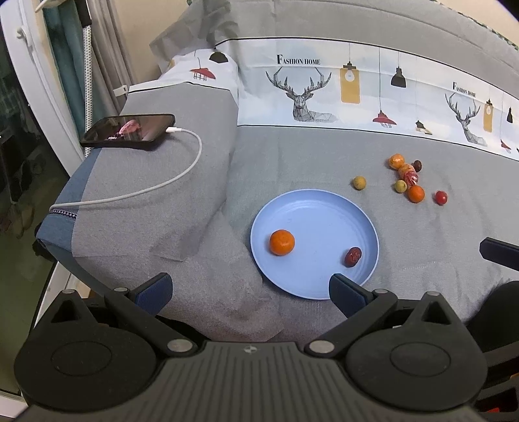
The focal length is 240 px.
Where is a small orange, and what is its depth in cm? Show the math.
Position in the image: (282, 242)
Edge pixels: (282, 229), (282, 255)
Span in the image = 255 − 229 = 26 px
Actual span ≈ 3.8 cm
Depth = focal length × actual span / span in the image = 240 × 3.8 / 26 = 35.1 cm
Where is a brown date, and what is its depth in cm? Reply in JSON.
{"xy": [354, 254], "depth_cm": 33.0}
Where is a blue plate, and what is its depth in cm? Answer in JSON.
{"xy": [327, 224], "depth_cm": 38.6}
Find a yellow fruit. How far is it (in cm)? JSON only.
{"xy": [359, 182], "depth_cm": 43.3}
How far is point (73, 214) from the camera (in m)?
0.221
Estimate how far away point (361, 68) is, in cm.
56.4
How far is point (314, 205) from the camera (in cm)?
40.8
